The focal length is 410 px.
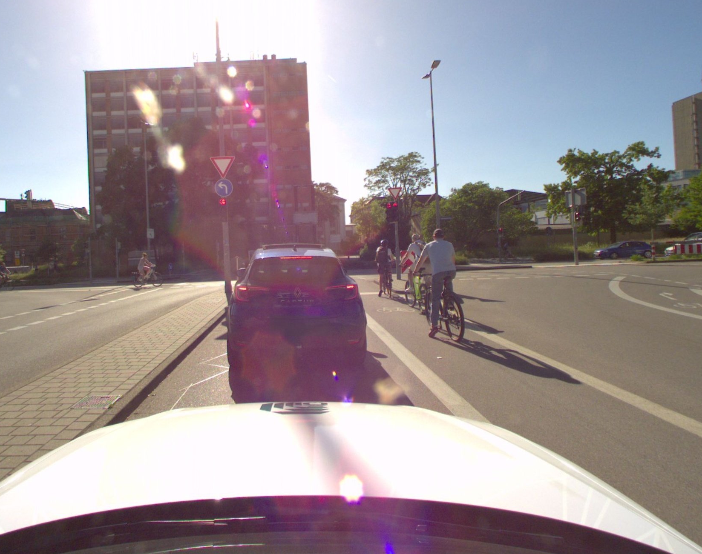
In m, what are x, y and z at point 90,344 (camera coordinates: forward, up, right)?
(6.43, -1.14, -4.38)

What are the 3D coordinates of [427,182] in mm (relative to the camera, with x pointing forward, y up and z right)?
(71277, 15845, 12174)

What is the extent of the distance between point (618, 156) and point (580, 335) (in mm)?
51710

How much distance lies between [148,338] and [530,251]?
1839 inches

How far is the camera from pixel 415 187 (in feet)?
239

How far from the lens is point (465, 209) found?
43.6m

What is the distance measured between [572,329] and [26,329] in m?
10.9

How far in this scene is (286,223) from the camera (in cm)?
7820

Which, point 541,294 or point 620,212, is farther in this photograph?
point 620,212

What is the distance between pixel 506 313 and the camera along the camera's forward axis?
971cm

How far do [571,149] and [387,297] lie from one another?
149ft

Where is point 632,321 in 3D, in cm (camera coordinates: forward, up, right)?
(884, -79, 519)

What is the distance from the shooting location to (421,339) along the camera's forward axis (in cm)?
719

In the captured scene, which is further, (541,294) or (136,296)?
(136,296)

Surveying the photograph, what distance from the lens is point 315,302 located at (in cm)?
499

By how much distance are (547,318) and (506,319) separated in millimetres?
845

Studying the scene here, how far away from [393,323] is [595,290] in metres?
8.14

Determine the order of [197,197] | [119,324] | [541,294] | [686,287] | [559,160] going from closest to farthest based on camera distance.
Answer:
[119,324], [541,294], [686,287], [197,197], [559,160]

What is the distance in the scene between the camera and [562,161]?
54377 millimetres

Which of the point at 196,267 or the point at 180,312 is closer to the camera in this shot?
the point at 180,312

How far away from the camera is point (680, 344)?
7072mm

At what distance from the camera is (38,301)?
48.6ft

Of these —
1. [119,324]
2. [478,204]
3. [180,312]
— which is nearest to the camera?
[119,324]
